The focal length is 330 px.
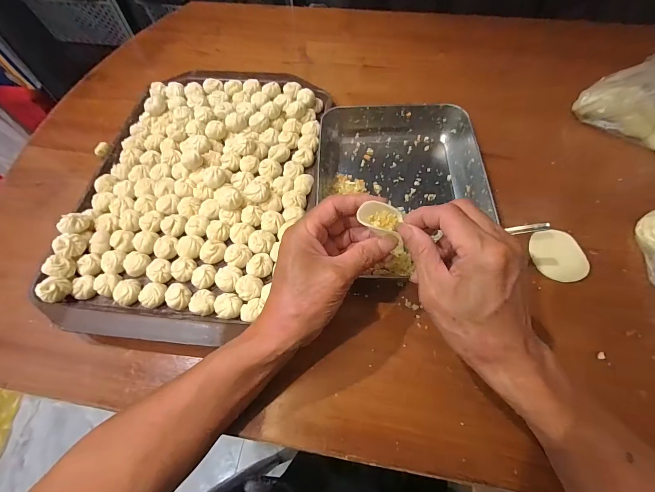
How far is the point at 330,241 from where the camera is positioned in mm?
311

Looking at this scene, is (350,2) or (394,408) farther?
(350,2)

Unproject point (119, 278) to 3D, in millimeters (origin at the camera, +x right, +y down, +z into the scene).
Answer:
(-236, 37, 376)

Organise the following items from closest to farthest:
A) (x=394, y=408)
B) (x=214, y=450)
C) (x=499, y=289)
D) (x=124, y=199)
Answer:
(x=499, y=289) < (x=394, y=408) < (x=124, y=199) < (x=214, y=450)

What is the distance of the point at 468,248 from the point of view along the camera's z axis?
0.23 m

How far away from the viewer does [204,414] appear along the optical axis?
26.4cm

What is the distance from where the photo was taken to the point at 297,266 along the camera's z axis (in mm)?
264

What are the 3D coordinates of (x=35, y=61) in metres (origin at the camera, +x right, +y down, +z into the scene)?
(-0.948, -0.597, 1.077)

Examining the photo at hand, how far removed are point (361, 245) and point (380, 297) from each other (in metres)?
0.11

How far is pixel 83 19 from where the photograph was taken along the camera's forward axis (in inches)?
39.72

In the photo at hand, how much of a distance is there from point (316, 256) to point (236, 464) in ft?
3.38

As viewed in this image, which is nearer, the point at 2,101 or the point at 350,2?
the point at 350,2

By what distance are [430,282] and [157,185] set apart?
36.6 cm

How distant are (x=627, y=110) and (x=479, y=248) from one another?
0.41 m

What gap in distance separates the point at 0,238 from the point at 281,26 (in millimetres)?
568

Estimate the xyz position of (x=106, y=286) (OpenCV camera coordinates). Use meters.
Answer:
(-0.241, 0.044, 0.363)

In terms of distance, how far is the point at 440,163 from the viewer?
1.493ft

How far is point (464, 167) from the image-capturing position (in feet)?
1.39

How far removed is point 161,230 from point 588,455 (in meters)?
0.46

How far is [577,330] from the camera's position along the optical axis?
1.150 ft

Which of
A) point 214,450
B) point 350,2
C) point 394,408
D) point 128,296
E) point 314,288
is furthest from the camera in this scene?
point 214,450

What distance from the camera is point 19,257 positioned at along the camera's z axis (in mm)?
422

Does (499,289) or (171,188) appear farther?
(171,188)
